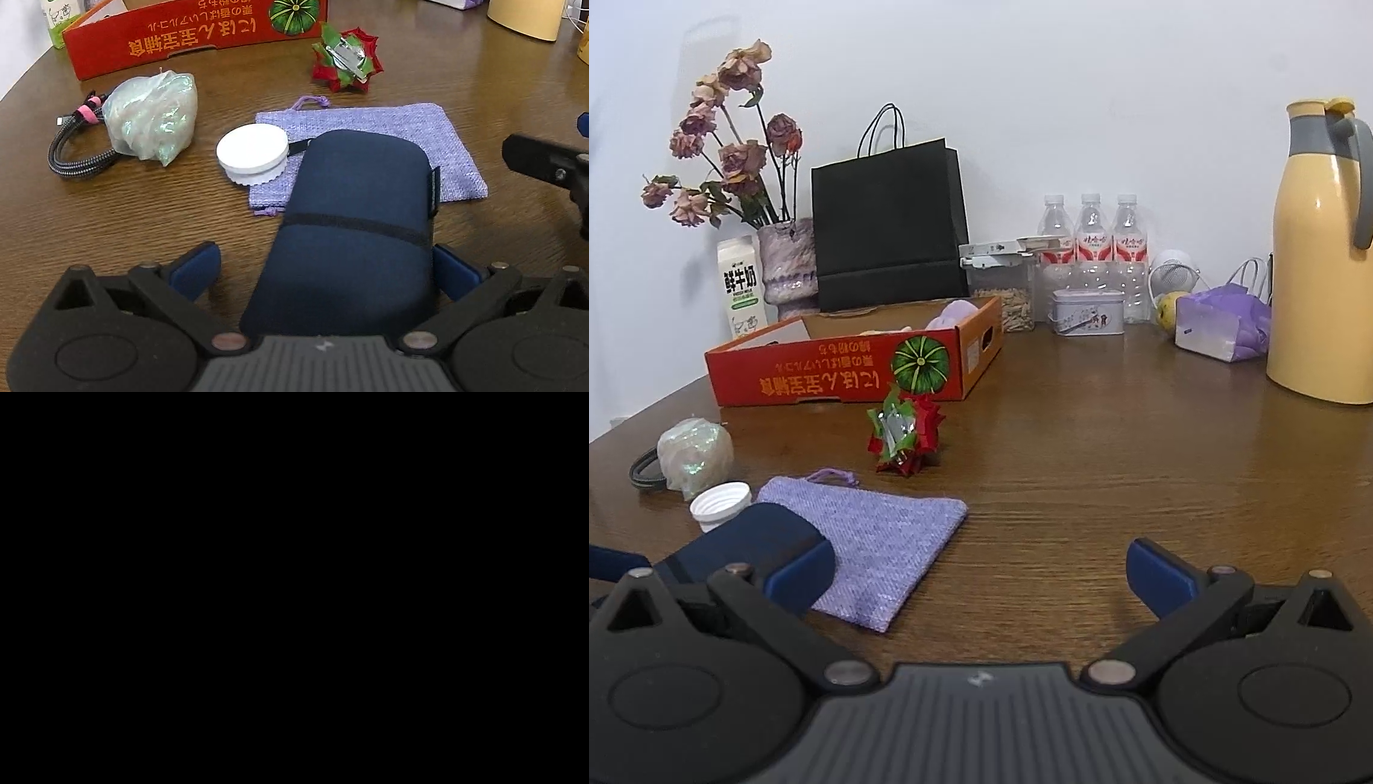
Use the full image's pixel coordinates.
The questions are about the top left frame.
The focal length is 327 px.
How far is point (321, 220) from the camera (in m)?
0.14
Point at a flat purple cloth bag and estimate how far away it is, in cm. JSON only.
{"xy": [398, 124], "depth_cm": 23.0}
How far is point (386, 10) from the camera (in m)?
0.48
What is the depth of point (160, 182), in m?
0.19
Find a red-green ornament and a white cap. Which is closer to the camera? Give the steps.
Red-green ornament: at (347, 59), depth ≈ 26.1 cm
White cap: at (252, 155), depth ≈ 17.8 cm
Comparison: 17.8 < 26.1
Closer: white cap
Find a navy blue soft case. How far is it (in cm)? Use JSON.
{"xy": [354, 224], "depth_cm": 14.1}
